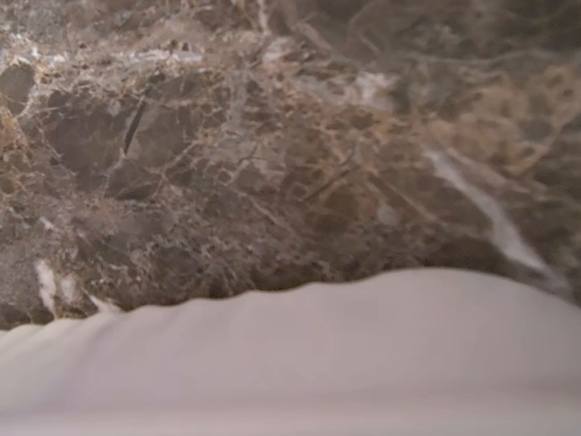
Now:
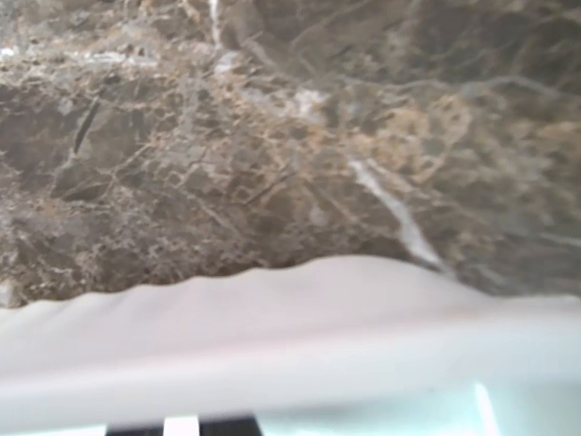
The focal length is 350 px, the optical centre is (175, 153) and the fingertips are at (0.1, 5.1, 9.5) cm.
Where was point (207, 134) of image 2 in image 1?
[257, 128]
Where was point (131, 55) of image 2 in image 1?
[174, 51]
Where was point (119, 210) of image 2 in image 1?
[169, 209]
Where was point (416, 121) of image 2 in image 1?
[511, 101]
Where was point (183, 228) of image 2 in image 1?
[235, 227]
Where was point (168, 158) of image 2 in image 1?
[216, 155]
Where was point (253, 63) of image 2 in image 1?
[306, 48]
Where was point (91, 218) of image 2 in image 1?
[143, 217]
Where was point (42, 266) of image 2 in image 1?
[100, 263]
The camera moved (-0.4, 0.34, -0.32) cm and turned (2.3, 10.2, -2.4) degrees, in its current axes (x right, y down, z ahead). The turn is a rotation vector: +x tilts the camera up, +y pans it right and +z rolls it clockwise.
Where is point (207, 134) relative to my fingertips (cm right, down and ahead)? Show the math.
In image 1: (257, 128)
Lens distortion: small
With the camera's turn undone = (257, 128) rotated by (-2.3, -10.2, 2.4) degrees = (194, 145)
Parallax in x = 194 − 207 = -13 px
Pixels from centre = 194 − 175 = 19 px
Depth = (focal length × move right − pixels from centre × move ahead) / parallax = (350 × (-0.4) − 19 × (-0.32)) / (-13) = (-140 − (-6.08)) / (-13) = -133.92 / (-13) = 10.3 cm
Right of the camera = (x − centre x) × depth / focal length = (207 − 175) × 10.3 / 350 = 0.9 cm
Down from the camera = (y − centre y) × depth / focal length = (134 − 153) × 10.3 / 350 = -0.6 cm
From the fingertips = (right, down, depth) − fingertips = (0.9, -0.6, 10.3) − (0.1, 5.1, 9.5) = (0.8, -5.7, 0.8) cm
Between the fingers? no
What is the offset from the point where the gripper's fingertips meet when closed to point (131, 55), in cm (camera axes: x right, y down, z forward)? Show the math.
In image 1: (174, 51)
Lens distortion: small, but non-square pixels can throw off triangulation
Depth ≈ 10.9 cm
Right of the camera ≈ -1.4 cm
Down from the camera ≈ -2.9 cm
From the fingertips = (right, down, depth) − fingertips = (-1.4, -2.9, 10.9) − (0.1, 5.1, 9.5) = (-1.5, -8.0, 1.4) cm
Between the fingers? no
